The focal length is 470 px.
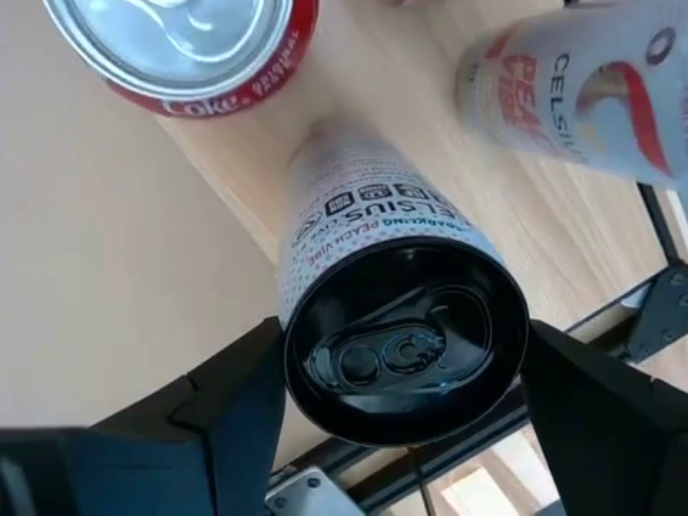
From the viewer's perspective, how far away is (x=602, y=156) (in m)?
0.131

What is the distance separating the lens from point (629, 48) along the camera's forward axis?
0.360 feet

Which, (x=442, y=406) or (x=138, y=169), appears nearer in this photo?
(x=442, y=406)

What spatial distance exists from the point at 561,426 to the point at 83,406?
0.334 m

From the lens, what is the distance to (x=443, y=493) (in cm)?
36.8

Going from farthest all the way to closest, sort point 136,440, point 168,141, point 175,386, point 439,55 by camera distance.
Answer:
point 168,141 → point 439,55 → point 175,386 → point 136,440

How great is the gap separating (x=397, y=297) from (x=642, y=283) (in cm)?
26.2

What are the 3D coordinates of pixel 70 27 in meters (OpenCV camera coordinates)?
(-0.060, -0.050, 0.103)

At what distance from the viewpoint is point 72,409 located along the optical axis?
0.325m

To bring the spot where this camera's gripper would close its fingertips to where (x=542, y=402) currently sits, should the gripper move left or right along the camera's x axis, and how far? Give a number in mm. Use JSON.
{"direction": "right", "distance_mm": 24}

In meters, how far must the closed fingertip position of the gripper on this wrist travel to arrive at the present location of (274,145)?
0.152

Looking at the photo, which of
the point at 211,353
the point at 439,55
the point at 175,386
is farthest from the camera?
the point at 211,353

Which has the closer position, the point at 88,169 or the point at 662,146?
the point at 662,146

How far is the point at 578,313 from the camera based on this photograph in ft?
0.926

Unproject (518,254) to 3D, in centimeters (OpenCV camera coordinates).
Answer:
(10.1, -0.2, 26.4)

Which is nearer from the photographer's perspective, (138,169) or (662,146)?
(662,146)

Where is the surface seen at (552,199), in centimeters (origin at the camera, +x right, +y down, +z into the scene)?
(11.8, -3.3, 25.6)

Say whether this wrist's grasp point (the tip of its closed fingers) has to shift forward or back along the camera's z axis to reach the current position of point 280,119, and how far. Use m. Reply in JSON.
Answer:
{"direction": "forward", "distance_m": 0.120}

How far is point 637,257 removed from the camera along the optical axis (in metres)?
0.273

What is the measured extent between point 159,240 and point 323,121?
0.133m

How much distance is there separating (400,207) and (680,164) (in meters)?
0.065

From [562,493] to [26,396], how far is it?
1.147ft

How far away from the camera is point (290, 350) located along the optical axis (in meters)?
0.093

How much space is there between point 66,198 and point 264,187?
0.420 ft

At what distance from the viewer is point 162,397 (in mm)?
68

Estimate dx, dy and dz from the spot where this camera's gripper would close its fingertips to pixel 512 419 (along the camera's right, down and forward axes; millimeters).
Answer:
(109, 100, 227)

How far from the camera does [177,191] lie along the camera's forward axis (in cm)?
28.2
